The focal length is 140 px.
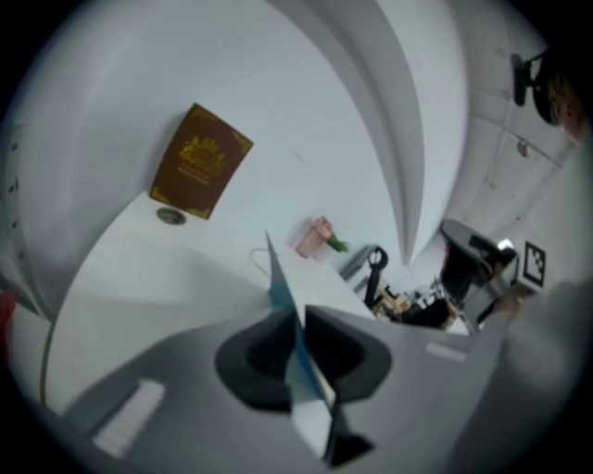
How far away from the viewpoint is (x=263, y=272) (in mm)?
318

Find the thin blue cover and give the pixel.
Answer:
(281, 282)

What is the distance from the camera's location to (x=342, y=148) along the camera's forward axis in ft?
1.431

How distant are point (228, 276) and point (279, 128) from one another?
37.7 centimetres

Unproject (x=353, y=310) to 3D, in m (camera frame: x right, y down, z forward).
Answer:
(0.202, 0.268, 0.453)

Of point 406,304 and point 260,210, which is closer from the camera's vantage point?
point 260,210

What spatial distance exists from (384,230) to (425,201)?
395 millimetres

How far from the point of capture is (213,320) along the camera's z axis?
0.153m

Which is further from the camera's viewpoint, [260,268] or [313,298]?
[313,298]

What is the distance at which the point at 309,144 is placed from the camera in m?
0.381

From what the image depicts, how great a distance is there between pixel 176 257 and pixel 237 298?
0.121m

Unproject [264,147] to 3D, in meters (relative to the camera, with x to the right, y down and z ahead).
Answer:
(-0.088, -0.238, 0.329)

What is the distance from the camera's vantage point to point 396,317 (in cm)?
114.0

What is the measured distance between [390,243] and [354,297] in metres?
1.122

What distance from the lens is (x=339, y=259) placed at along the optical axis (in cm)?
92.5

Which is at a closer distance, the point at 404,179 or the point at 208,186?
the point at 208,186

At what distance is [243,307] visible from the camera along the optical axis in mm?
204

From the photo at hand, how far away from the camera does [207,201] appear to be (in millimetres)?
295
